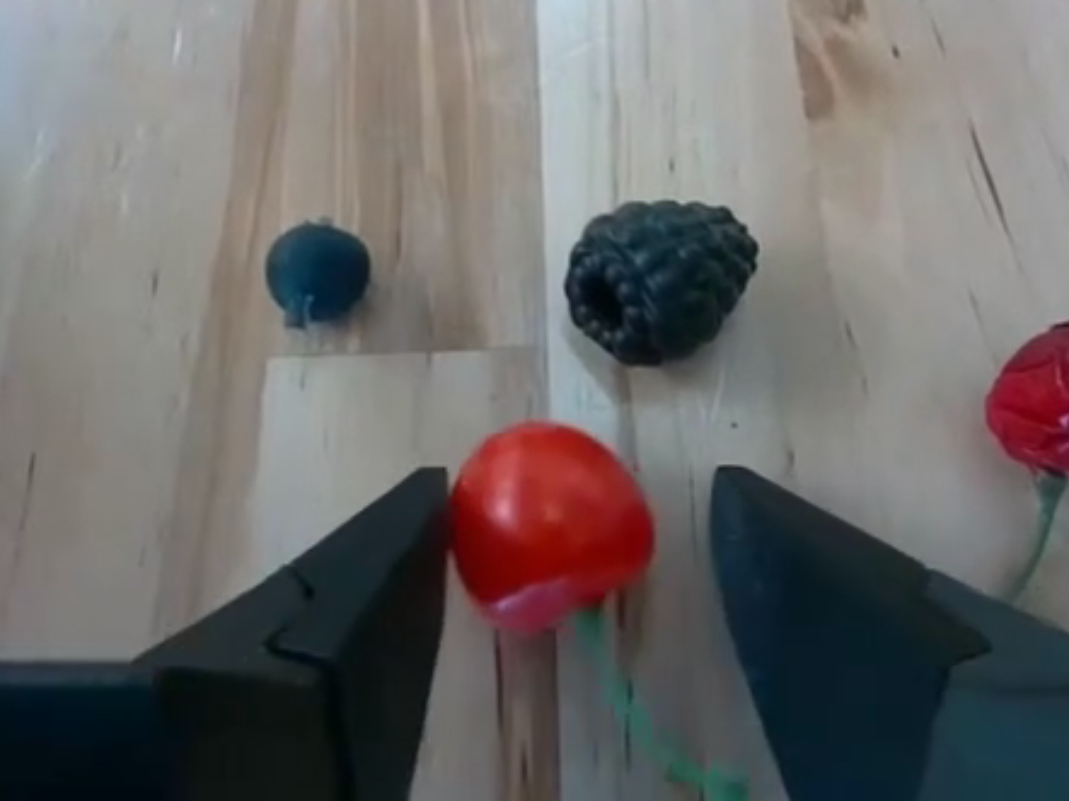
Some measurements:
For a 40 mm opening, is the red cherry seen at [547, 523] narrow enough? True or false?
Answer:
true
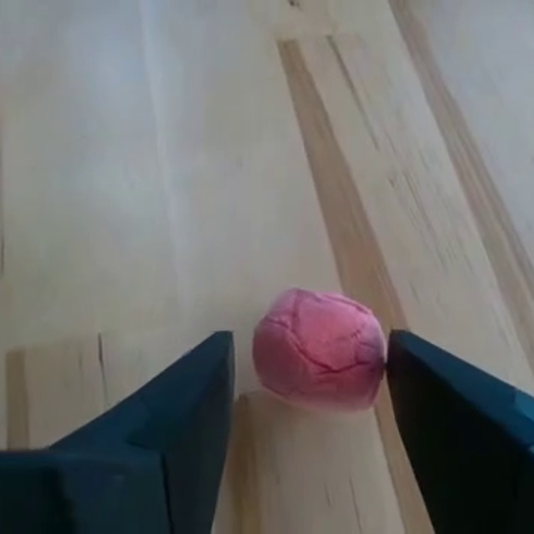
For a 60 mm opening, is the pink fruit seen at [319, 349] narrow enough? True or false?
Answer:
true
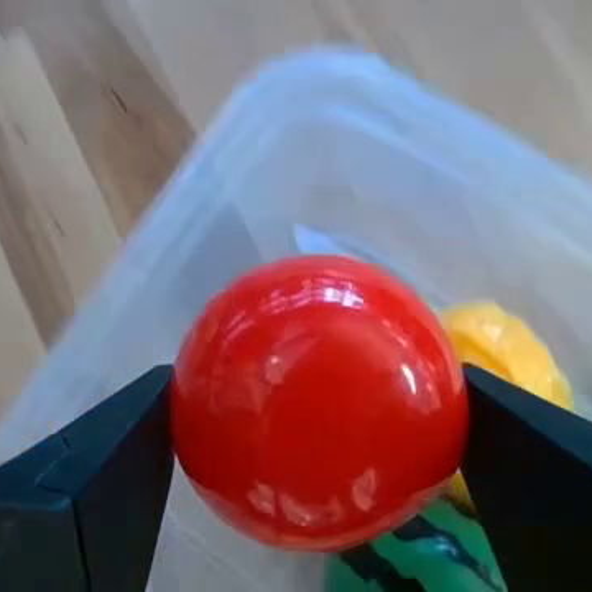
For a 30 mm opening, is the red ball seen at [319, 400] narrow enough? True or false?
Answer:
false
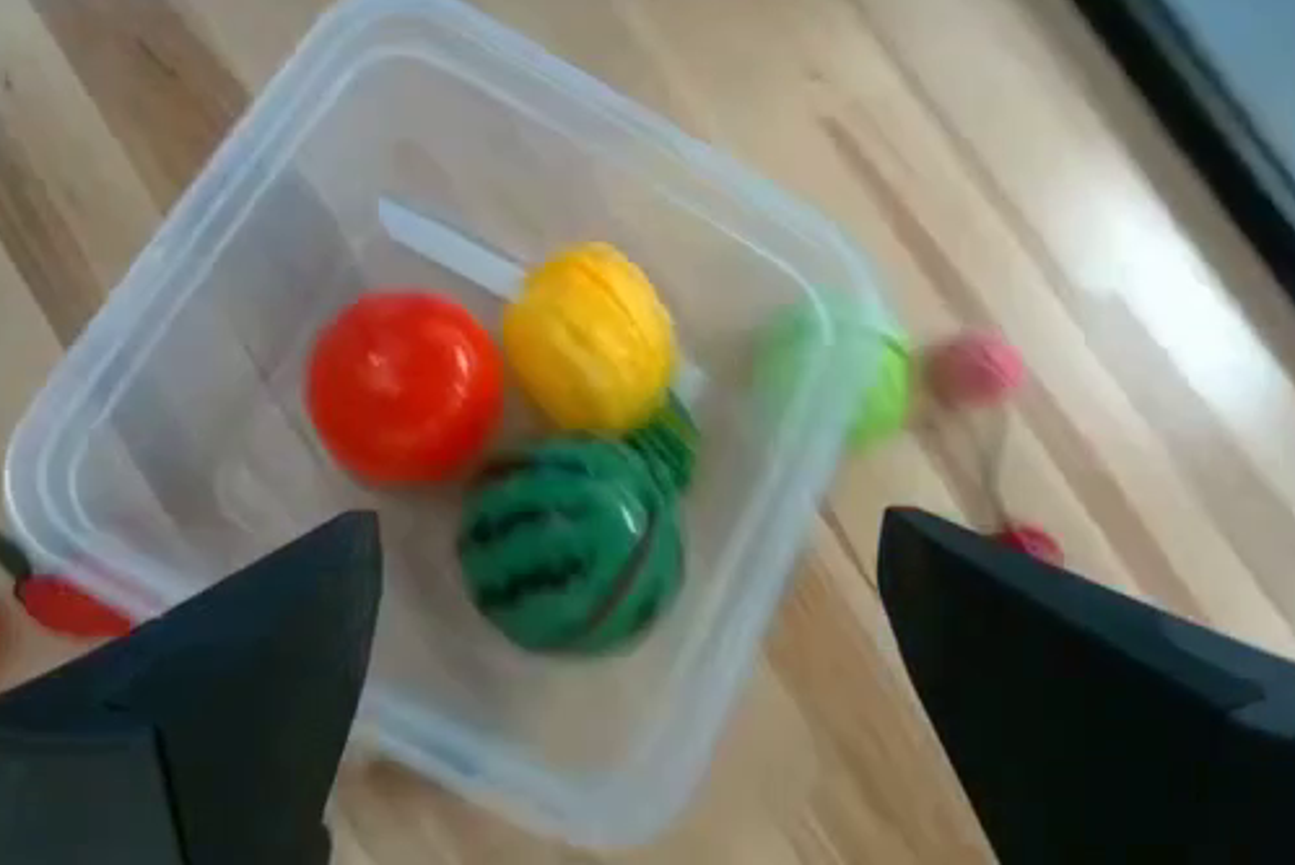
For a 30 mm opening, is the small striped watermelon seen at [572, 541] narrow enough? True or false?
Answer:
false
